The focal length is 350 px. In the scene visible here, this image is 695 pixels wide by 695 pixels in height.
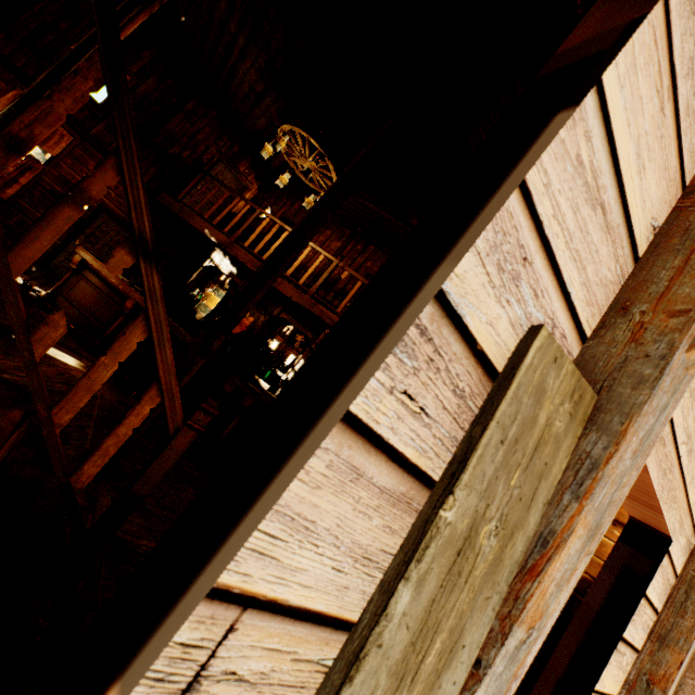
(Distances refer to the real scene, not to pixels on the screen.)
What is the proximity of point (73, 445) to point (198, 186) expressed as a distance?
8.79m

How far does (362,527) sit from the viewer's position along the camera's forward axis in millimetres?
603

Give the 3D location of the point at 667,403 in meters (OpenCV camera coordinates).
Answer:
(0.71, 0.12, 0.77)

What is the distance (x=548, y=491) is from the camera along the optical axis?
2.26 ft

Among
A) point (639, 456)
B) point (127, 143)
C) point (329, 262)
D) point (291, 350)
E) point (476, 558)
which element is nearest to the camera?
point (476, 558)

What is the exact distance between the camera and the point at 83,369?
186 inches

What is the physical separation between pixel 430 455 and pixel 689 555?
276 cm

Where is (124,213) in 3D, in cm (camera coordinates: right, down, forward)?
(-575, -346, 896)

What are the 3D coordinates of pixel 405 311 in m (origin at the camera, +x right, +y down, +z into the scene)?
(0.10, -0.06, 0.59)

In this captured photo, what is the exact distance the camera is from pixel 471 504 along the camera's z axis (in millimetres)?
603

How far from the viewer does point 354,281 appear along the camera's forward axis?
966cm

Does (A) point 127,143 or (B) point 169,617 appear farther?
(A) point 127,143

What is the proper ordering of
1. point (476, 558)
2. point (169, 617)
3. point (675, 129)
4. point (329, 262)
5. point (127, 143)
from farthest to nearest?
1. point (329, 262)
2. point (127, 143)
3. point (675, 129)
4. point (476, 558)
5. point (169, 617)

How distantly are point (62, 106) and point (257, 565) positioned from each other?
6.14 feet

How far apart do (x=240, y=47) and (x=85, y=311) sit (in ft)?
19.6

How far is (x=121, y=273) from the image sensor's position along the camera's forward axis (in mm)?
1631

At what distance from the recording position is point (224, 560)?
49 cm

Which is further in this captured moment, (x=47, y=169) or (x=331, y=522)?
(x=47, y=169)

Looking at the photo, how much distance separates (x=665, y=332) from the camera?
761 millimetres

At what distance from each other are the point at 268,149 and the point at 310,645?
679 centimetres

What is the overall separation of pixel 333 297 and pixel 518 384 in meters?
9.06

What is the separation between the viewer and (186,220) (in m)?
8.03

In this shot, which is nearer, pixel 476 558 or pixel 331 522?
pixel 331 522
